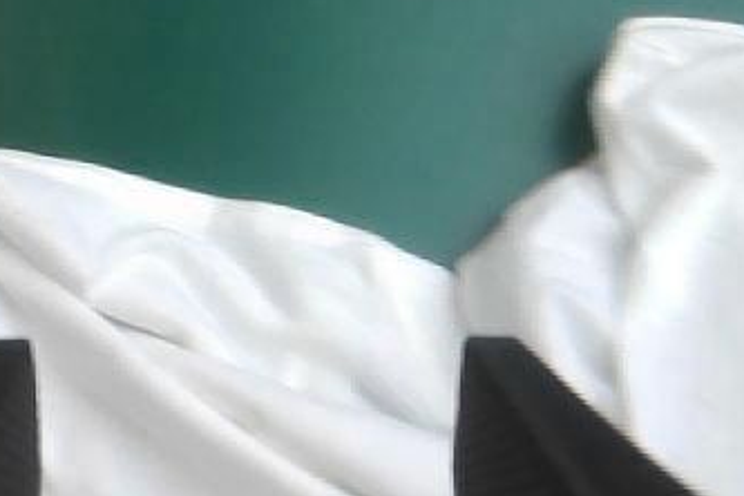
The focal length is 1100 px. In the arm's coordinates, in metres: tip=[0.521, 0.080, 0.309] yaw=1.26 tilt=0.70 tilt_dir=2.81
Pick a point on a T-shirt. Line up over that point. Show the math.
T-shirt: at (278, 403)
Where the gripper would land: (249, 472)
Offset right in the picture: about 0.009 m
Offset up in the picture: about 0.019 m
Picture right, in the arm's axes = (cos(yaw), sin(yaw)) = (cos(1.26), sin(1.26)) = (0.306, 0.952)
Picture up, in the arm's axes = (-sin(yaw), cos(yaw)) = (-0.952, 0.306)
Move = offset right * picture right + offset up * picture up = 0.009 * (0.306, 0.952) + 0.019 * (-0.952, 0.306) = (-0.015, 0.014) m
Target = tip + move = (0.521, 0.080) + (-0.015, 0.014) = (0.506, 0.094) m
Distance to move = sqrt((-0.015)^2 + 0.014^2) = 0.021 m
Lined up already (within 0.02 m)? 0.021 >= 0.02, so no
